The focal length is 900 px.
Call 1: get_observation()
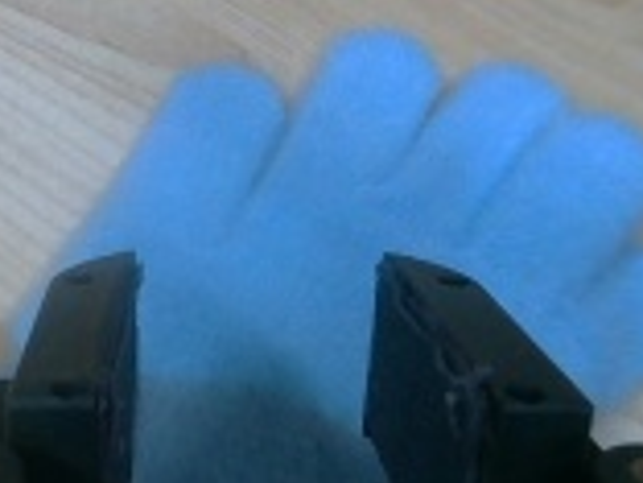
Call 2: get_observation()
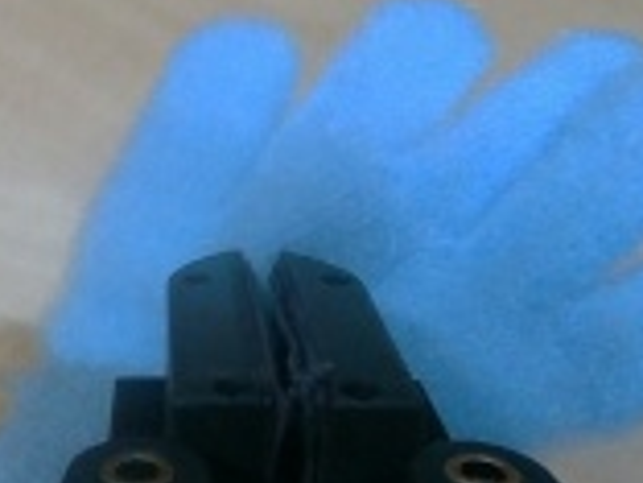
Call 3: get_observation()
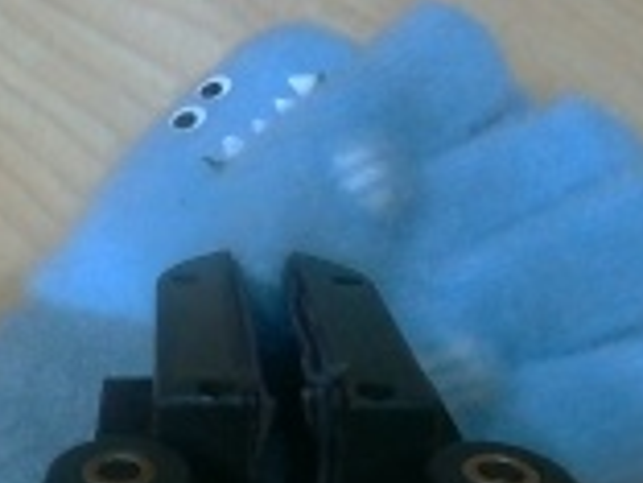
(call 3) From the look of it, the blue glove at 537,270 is 10.9 cm from the camera.
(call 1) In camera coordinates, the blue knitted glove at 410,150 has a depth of 14.8 cm.
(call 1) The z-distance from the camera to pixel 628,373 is 13.9 cm.
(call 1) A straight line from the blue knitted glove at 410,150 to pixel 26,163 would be 6.3 cm long.
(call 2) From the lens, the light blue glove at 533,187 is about 23.4 cm away.
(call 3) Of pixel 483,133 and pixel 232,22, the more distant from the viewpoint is pixel 232,22.
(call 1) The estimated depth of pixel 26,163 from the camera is 14.5 cm.
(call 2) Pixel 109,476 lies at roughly 7.1 cm from the camera.
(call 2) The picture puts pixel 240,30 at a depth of 26.2 cm.
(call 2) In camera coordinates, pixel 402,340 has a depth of 20.7 cm.
